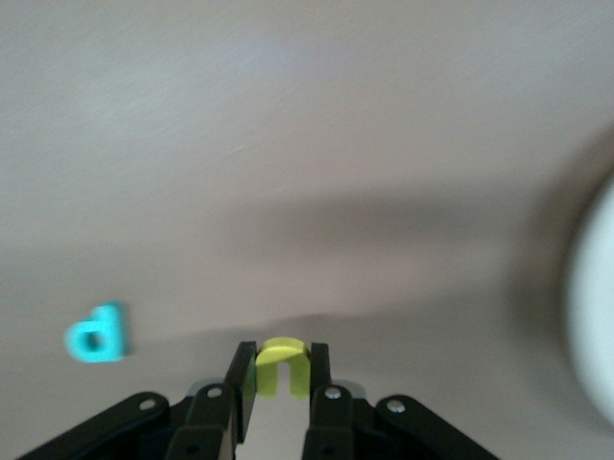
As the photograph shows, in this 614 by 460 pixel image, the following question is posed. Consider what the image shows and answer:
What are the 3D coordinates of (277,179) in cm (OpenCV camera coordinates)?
(-1.6, -2.6, 18.4)

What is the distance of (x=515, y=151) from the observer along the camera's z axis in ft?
0.603

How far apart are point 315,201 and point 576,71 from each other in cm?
14.1

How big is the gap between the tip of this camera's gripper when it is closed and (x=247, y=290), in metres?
0.047

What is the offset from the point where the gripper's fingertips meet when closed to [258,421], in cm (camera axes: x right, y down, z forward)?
(-1.8, 4.8, 4.6)

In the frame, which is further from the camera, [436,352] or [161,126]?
[436,352]

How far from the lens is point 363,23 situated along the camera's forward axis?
17.1cm

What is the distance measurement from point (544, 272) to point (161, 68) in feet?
0.717

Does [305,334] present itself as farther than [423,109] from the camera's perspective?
Yes

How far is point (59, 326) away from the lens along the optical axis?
19.6 centimetres

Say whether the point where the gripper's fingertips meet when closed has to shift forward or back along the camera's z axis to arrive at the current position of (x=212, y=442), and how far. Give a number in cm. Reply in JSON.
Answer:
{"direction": "back", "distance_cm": 7.4}

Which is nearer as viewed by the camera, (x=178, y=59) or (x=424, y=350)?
(x=178, y=59)

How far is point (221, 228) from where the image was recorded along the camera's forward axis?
0.188 metres

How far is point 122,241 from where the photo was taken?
0.616 ft

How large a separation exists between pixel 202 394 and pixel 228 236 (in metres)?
0.087

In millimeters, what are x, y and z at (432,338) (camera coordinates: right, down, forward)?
(67, 59, 202)

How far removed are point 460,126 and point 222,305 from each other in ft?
0.496

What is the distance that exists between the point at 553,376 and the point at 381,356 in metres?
0.099

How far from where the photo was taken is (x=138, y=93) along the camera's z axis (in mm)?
175

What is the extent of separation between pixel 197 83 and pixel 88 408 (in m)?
0.186

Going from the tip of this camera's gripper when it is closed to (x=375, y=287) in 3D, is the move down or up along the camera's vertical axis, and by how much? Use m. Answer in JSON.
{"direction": "up", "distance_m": 0.030}

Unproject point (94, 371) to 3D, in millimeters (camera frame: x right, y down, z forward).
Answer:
(-118, 77, 201)

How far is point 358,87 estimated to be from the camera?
6.96 inches

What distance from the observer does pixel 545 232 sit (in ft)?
0.627

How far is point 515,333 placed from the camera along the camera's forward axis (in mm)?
202
